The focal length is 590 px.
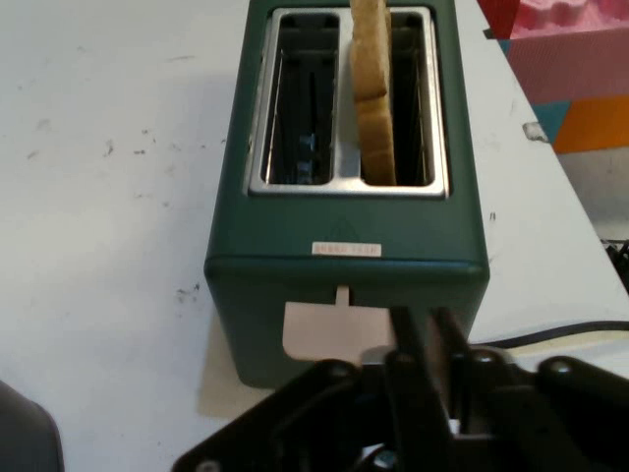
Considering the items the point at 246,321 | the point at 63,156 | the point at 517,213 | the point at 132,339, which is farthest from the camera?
the point at 63,156

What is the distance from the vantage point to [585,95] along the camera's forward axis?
1.088 m

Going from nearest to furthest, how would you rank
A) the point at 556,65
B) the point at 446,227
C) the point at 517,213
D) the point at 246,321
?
the point at 446,227 < the point at 246,321 < the point at 517,213 < the point at 556,65

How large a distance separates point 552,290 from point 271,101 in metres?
0.244

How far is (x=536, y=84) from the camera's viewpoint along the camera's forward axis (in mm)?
1045

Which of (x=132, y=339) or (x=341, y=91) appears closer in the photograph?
(x=341, y=91)

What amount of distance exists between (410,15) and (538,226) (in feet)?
0.644

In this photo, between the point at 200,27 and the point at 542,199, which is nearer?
the point at 542,199

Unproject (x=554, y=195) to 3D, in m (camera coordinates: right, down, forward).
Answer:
(0.188, -0.032, 0.471)

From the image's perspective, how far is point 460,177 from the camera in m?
0.282

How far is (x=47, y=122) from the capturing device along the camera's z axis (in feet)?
1.765

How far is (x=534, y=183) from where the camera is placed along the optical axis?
479mm

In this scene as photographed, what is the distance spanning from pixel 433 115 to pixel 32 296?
31.5 centimetres

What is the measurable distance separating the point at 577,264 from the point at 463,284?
0.711 ft

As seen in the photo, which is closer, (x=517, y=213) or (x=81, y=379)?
(x=81, y=379)

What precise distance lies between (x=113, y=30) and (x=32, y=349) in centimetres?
34.7

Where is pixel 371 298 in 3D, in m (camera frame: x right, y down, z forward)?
(0.025, 0.029, 0.270)

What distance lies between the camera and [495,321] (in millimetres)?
413

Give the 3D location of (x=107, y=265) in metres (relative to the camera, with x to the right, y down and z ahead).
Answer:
(-0.156, 0.022, 0.450)

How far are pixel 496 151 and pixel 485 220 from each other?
0.072m

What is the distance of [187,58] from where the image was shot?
581 mm

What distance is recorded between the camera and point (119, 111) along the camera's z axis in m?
0.543

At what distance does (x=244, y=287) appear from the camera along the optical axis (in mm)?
270
